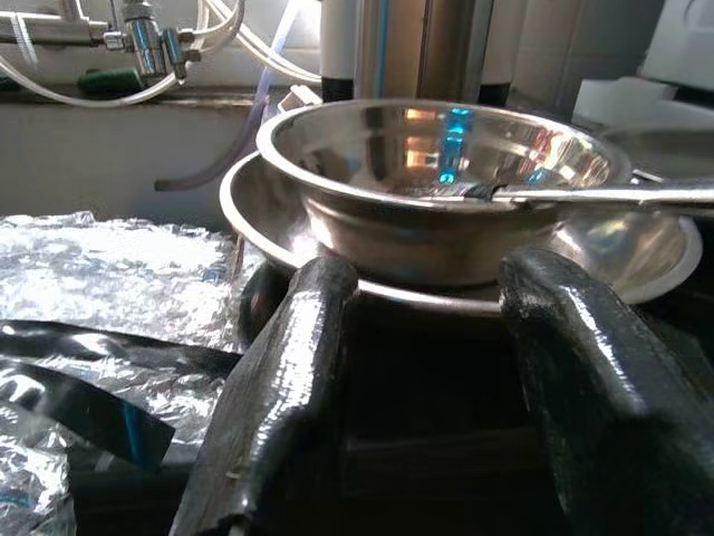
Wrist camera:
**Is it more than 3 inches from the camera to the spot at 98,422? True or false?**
True

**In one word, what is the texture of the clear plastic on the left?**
crinkled

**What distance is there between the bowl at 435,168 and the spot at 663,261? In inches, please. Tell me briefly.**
It comes to 4.2 inches.

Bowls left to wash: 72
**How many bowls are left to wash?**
72 bowls

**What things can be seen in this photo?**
metal bowls, a metal-handled utensil, clear plastic wrap, tubes, gripper fingers

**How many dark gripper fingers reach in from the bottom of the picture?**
two

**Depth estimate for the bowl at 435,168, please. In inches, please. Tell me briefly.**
I'd say 8.7 inches.

